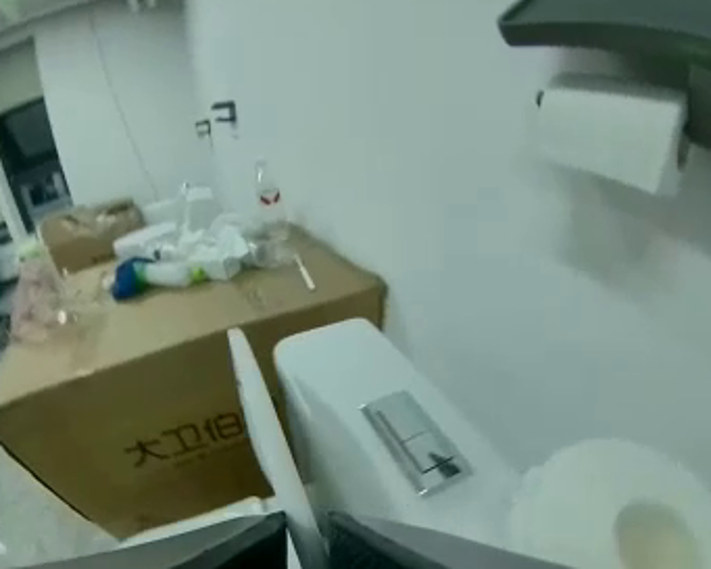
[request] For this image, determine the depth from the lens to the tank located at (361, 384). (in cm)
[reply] It's roughly 27.5 centimeters from the lens.
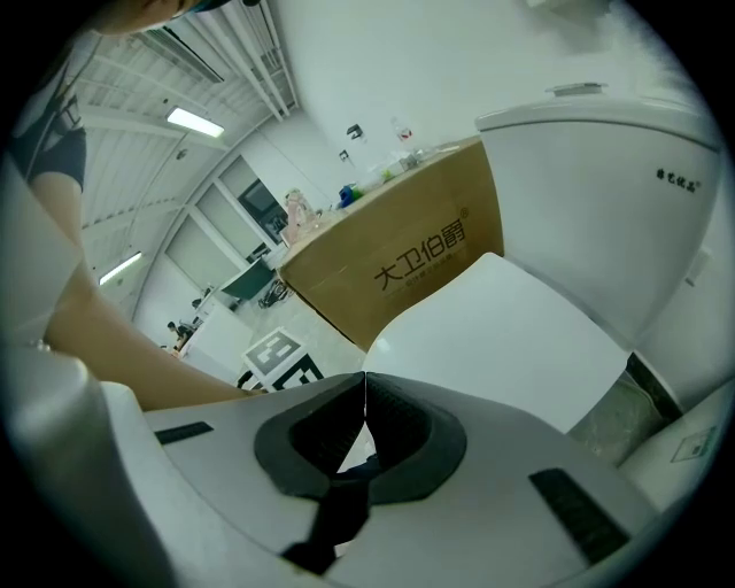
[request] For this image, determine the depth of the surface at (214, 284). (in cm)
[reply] It's roughly 387.2 centimeters from the lens.
